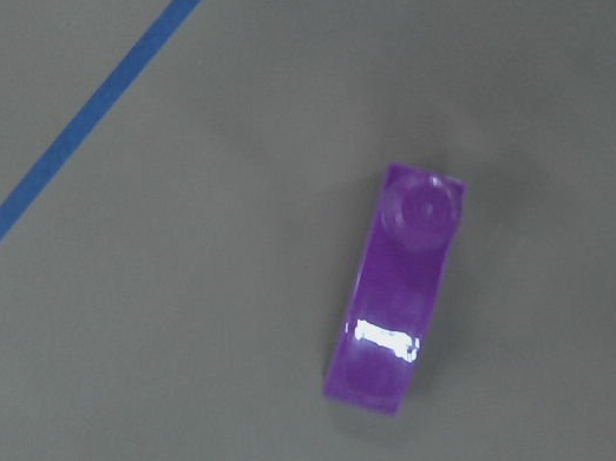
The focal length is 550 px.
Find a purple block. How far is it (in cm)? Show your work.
Position in the image: (417, 215)
Opposite edges: (361, 405), (430, 172)
Size in pixels = √((430 - 361)² + (405 - 172)²) = 243 px
True size ≈ 9.7 cm
Depth = focal length · true size / size in pixels = 550 · 9.7 / 243 = 22.0 cm
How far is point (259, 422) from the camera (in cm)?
24.0
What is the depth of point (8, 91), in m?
0.246
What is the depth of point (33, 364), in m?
0.239
